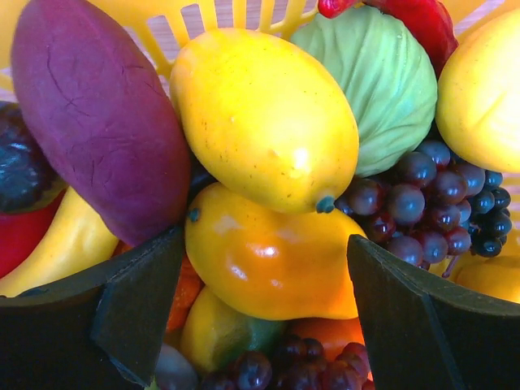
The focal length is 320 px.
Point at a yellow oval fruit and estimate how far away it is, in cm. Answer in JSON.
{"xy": [270, 126], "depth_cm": 10.5}
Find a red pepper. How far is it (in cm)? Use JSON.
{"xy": [426, 19], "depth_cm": 17.2}
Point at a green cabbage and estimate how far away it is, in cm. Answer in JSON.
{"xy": [379, 65], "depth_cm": 14.7}
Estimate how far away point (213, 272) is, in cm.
14.2
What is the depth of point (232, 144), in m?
0.110
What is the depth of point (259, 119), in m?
0.105
